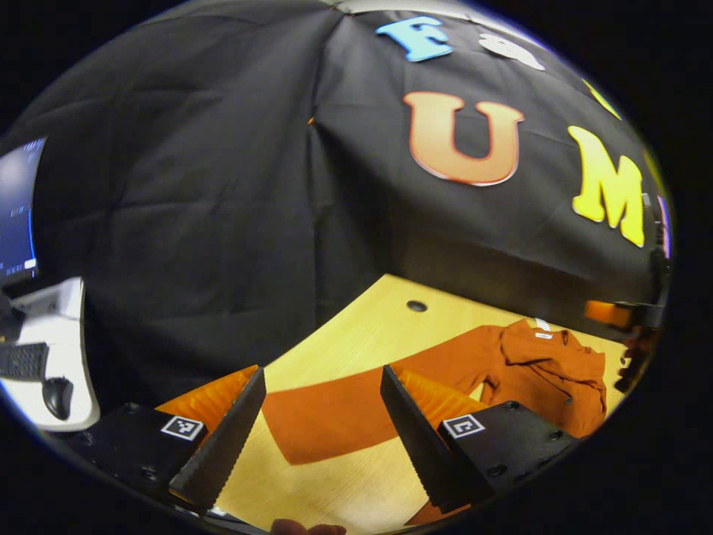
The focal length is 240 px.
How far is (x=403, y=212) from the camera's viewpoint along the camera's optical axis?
21.88 inches

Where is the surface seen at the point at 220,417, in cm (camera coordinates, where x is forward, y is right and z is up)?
(6.8, -5.5, -7.2)

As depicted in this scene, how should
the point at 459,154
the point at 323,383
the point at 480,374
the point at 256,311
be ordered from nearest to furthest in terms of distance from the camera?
1. the point at 323,383
2. the point at 480,374
3. the point at 459,154
4. the point at 256,311

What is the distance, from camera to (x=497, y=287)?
0.53 m

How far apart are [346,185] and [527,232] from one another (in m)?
0.47

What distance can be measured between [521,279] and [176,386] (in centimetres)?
93.3

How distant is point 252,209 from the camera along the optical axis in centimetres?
48.3

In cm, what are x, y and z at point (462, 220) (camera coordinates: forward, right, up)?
(50.0, 24.5, 12.2)

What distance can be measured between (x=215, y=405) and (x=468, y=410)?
11.4 cm

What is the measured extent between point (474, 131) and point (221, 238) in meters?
0.65

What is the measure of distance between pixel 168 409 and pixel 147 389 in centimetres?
62.4

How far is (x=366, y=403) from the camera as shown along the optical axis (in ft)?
0.78

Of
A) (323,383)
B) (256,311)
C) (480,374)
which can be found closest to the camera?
(323,383)

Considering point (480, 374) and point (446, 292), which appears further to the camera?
point (446, 292)

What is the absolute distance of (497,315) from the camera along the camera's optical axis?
51.7 centimetres

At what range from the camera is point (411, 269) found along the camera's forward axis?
631 millimetres

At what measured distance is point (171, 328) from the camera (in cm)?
39.8

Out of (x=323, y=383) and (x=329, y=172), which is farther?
(x=329, y=172)

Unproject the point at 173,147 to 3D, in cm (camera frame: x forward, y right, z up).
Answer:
(30.8, -35.3, 27.9)

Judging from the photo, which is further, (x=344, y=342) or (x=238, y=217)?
(x=238, y=217)

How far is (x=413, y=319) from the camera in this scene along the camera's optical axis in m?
0.45

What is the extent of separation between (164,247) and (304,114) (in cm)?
50.5

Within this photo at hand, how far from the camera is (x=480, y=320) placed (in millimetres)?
485
